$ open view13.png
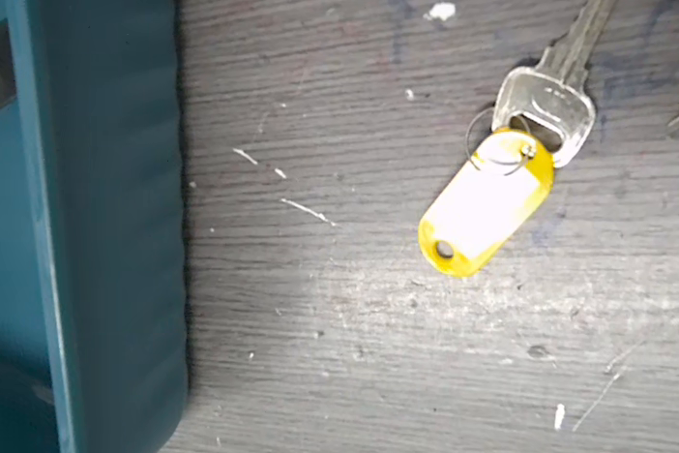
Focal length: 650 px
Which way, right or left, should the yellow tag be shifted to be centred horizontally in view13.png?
left
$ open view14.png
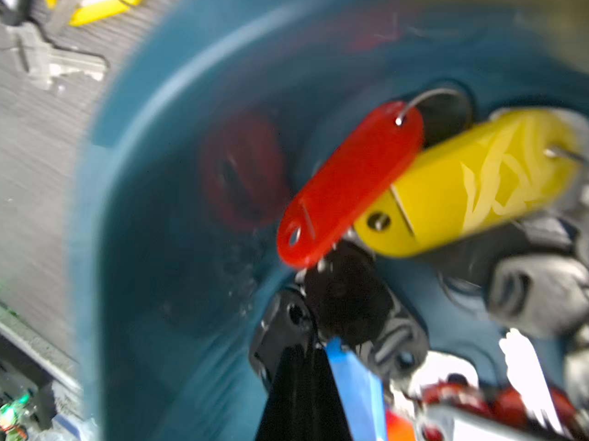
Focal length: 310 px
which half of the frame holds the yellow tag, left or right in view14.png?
right
